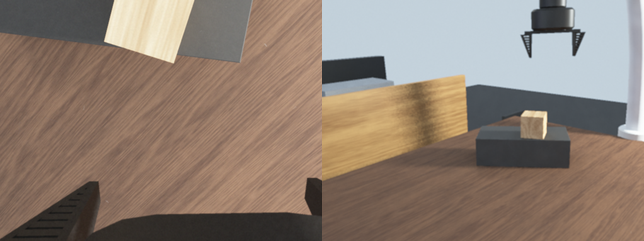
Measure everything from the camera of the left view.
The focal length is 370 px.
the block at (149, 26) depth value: 247 millimetres
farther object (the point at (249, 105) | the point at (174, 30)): The point at (249, 105)
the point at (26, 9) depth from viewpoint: 292 millimetres
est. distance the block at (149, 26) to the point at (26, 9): 110 millimetres
